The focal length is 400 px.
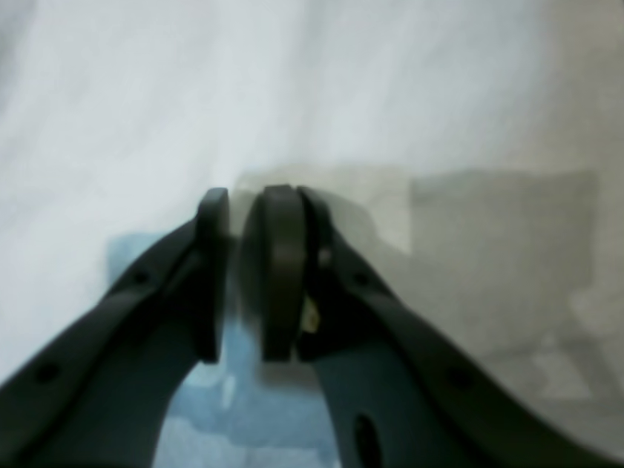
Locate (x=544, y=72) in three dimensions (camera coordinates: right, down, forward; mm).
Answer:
(67, -47, 128)

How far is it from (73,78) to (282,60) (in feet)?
0.208

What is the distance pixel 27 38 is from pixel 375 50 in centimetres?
10.3

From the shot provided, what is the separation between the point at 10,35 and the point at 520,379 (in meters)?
0.195

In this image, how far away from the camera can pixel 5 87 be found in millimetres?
113

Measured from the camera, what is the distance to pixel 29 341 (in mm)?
129

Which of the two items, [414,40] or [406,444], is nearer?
[406,444]

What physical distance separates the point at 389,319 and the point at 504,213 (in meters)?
0.075

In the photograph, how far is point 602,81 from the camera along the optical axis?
12.9cm

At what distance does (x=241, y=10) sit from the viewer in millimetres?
117

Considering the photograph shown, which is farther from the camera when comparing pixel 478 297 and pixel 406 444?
pixel 478 297

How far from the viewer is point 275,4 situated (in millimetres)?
116

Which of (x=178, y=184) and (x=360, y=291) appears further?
(x=178, y=184)

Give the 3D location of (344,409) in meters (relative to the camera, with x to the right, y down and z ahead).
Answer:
(0.007, 0.039, 0.091)

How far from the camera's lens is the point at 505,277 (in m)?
0.137

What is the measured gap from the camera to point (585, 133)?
131 millimetres

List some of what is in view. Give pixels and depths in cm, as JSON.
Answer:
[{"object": "white fabric", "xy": [300, 84], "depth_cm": 12.3}]

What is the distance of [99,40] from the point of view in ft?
0.374
